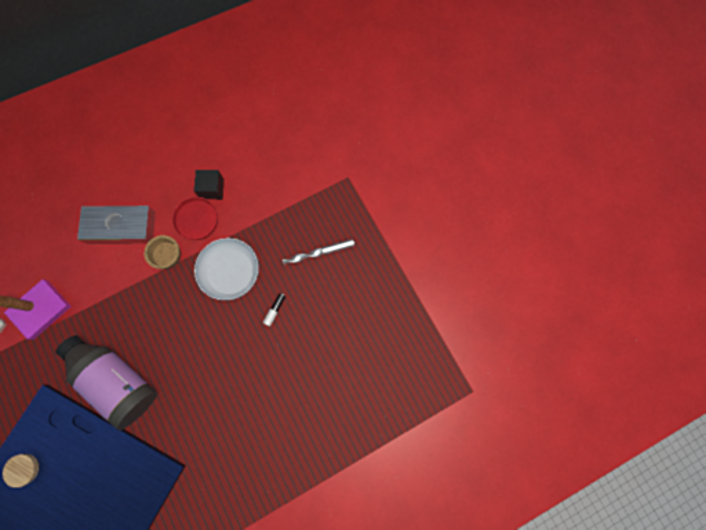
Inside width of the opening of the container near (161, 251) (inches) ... 1.5
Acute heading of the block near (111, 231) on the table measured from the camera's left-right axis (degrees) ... 1
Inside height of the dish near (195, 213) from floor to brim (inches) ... 0.3
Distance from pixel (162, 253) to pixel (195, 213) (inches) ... 2.8
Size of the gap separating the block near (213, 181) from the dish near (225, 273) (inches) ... 2.5
